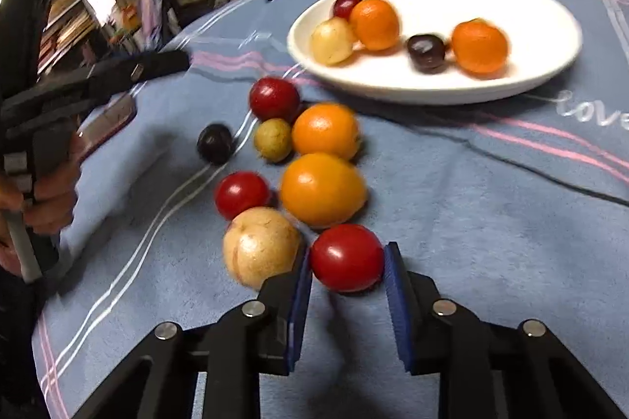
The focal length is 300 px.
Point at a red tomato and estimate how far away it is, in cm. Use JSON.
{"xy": [347, 257], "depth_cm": 11.2}
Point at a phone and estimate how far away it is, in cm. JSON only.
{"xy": [109, 122], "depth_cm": 31.7}
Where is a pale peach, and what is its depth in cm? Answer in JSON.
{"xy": [261, 244], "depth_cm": 12.5}
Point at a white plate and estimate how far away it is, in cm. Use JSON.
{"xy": [540, 2], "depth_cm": 21.2}
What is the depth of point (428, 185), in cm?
15.1
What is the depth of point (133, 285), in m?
0.152
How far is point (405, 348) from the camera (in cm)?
6.8
